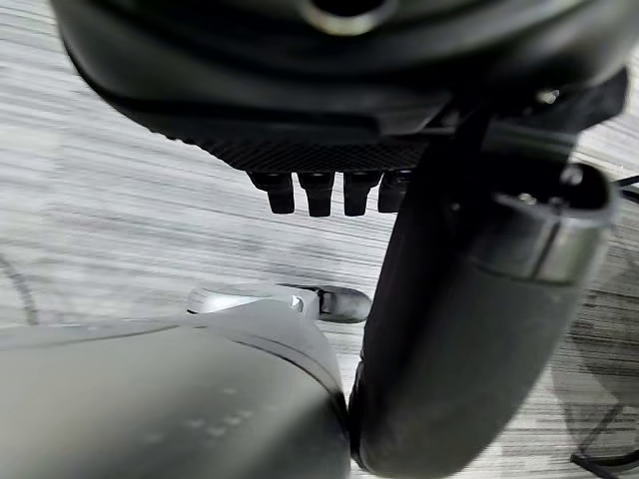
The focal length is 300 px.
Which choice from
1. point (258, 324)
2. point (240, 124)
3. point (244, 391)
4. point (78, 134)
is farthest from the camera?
point (78, 134)

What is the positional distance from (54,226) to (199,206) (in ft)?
0.790

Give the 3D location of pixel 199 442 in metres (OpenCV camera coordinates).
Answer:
(-0.031, 0.043, 0.068)

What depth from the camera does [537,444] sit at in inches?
28.38

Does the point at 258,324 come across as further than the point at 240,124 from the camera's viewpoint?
Yes

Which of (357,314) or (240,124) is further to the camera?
(357,314)

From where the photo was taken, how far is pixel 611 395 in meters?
0.788

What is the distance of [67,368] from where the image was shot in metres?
0.078

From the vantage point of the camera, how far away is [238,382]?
0.284ft

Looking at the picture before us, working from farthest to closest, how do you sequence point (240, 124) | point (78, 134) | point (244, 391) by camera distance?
point (78, 134) → point (244, 391) → point (240, 124)

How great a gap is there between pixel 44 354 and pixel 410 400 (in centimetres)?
9.7

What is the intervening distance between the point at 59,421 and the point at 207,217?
56.8 centimetres

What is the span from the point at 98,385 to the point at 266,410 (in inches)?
1.64

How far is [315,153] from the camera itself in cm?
7.4

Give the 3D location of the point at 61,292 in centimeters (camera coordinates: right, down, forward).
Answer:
(-48.1, 7.0, 52.6)

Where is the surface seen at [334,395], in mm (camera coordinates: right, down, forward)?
(-1, 46, 98)

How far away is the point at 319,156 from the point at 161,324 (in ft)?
0.298

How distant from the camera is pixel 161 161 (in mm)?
576

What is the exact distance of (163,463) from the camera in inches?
2.45

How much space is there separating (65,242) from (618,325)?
4.175 ft

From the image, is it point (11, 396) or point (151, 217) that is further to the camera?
point (151, 217)

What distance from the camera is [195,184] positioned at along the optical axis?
587 millimetres

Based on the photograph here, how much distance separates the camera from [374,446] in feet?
0.251
